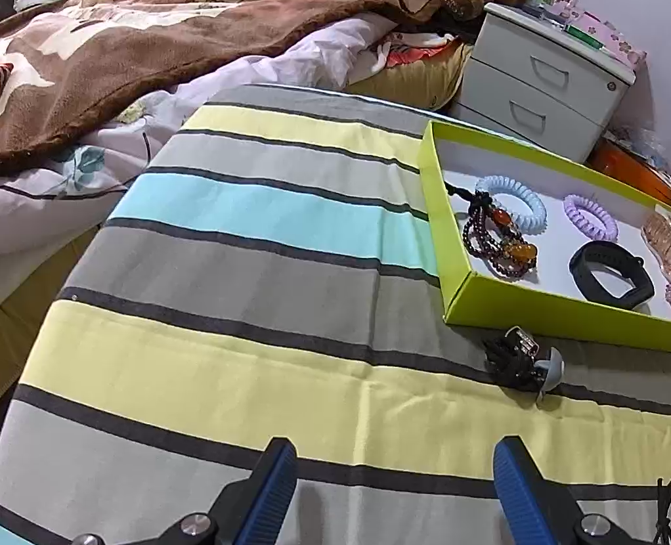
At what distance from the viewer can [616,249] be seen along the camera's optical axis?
225 millimetres

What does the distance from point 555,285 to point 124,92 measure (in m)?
0.484

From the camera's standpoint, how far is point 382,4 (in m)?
0.726

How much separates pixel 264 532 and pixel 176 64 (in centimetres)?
57.1

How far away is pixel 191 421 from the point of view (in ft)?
0.444

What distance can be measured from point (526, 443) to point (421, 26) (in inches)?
42.84

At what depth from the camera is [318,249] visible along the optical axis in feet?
0.665

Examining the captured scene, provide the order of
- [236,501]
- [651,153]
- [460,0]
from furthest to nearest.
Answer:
1. [651,153]
2. [460,0]
3. [236,501]

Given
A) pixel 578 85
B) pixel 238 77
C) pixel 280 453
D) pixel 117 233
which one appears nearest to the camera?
pixel 280 453

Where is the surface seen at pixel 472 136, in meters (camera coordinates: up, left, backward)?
(0.100, -0.093, -0.264)

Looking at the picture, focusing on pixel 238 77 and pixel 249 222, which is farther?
pixel 238 77

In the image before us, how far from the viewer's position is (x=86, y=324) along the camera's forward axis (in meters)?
0.155

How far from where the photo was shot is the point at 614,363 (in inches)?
7.17

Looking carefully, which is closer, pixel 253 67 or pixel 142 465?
pixel 142 465

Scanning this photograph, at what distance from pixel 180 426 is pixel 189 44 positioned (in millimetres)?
595

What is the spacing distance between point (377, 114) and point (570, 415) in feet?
0.890

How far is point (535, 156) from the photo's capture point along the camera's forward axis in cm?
27.0

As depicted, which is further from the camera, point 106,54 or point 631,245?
point 106,54

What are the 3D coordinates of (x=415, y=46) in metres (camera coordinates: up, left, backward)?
(0.563, -0.170, -0.868)

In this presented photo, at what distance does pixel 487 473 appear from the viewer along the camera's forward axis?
0.134 metres

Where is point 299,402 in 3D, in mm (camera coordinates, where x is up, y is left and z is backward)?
(-49, 14, -147)

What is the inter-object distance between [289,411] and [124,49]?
612 mm

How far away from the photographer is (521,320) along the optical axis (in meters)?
0.177
